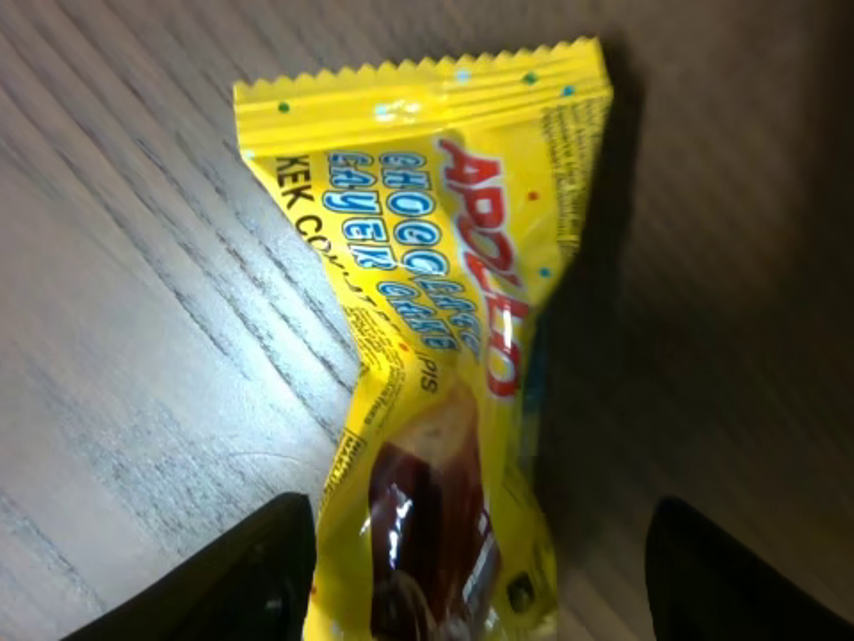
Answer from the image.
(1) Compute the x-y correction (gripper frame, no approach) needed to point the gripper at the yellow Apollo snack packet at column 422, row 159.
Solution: Left by 0.7cm, then up by 5.7cm.
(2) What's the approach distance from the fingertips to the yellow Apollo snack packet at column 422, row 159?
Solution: 1.1cm.
